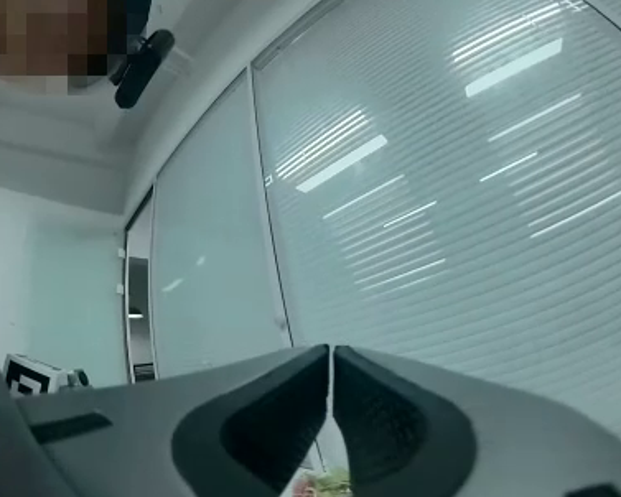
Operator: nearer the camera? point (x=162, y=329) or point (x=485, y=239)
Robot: Point (x=485, y=239)
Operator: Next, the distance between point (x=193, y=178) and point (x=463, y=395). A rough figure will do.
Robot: 1360 mm
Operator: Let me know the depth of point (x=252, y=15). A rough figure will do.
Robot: 1191 mm
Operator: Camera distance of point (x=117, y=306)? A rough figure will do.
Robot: 1881 mm
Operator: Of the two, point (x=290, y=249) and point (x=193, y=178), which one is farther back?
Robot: Point (x=193, y=178)
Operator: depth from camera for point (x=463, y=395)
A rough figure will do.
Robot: 68 mm
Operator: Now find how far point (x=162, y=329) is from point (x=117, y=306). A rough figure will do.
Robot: 1101 mm
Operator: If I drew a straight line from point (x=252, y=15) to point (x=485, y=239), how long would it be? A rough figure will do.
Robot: 1823 mm
